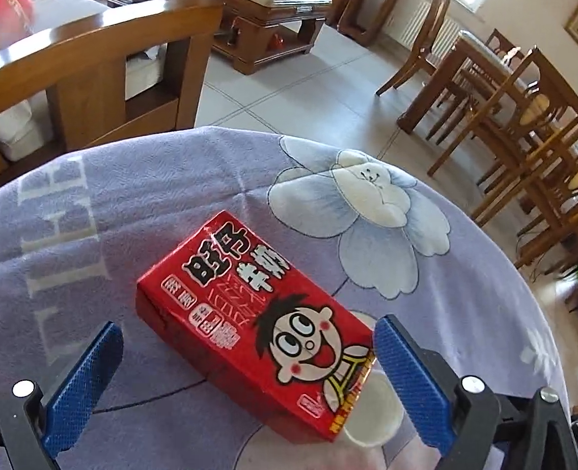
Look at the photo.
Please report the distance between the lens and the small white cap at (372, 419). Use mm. Somewhere near 126 mm.
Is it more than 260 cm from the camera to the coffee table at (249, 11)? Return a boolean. False
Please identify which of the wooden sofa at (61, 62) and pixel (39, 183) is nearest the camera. Closer: pixel (39, 183)
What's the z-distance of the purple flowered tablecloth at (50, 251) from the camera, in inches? Around 4.2 in.
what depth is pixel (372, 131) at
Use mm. 1677 mm from the camera.
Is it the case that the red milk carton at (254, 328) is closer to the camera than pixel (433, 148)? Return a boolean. True
